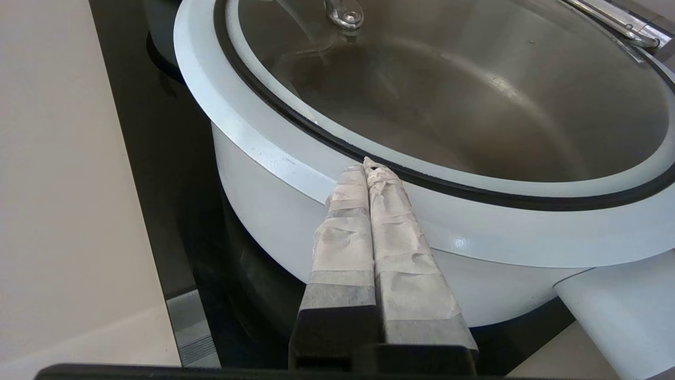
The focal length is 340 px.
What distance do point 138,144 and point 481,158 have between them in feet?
1.01

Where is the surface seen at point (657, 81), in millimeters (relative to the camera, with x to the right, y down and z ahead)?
(228, -78, 241)

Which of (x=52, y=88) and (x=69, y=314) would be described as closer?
(x=69, y=314)

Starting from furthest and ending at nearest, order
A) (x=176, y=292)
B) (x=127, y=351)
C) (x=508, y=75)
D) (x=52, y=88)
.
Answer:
(x=508, y=75) → (x=52, y=88) → (x=176, y=292) → (x=127, y=351)

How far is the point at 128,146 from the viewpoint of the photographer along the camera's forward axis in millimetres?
270

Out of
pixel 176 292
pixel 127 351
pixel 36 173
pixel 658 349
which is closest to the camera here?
pixel 658 349

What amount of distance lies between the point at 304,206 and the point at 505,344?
0.17 m

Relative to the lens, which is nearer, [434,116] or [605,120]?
[605,120]

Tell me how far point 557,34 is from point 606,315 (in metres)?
0.27

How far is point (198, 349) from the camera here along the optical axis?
18.4 cm

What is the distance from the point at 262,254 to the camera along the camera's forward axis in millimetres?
226

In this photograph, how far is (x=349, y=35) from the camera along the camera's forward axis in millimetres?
349

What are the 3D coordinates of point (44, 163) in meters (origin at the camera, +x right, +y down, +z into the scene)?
(-0.216, -0.019, 0.248)

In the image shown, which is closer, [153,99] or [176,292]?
[176,292]

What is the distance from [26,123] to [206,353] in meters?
0.24

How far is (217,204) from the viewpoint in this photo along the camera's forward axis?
24.6cm

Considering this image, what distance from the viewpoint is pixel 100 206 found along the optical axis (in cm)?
23.2

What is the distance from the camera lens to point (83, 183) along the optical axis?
0.793 ft

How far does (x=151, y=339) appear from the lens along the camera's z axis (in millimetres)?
184

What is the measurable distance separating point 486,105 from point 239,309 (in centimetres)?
30.5

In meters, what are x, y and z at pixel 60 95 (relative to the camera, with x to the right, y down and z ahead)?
(-0.243, -0.083, 0.296)

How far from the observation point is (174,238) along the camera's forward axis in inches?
8.84

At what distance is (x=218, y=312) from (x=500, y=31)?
35.6 cm
